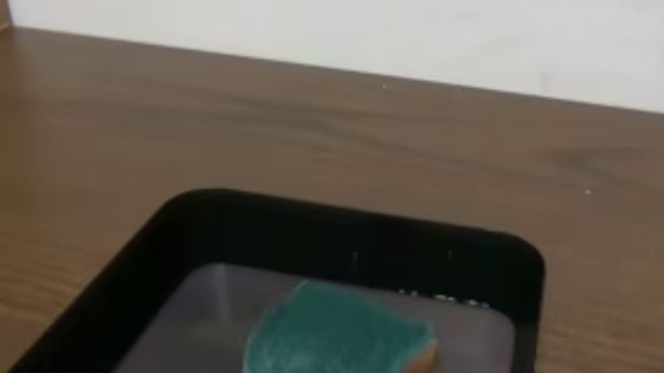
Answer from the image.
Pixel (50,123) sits 564mm from the camera.
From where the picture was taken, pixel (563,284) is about 394mm away.
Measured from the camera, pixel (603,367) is 342mm away.
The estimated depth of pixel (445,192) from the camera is 474mm.
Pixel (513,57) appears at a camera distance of 587mm.
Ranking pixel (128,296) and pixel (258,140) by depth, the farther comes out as pixel (258,140).
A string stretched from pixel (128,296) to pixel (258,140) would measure 203mm.
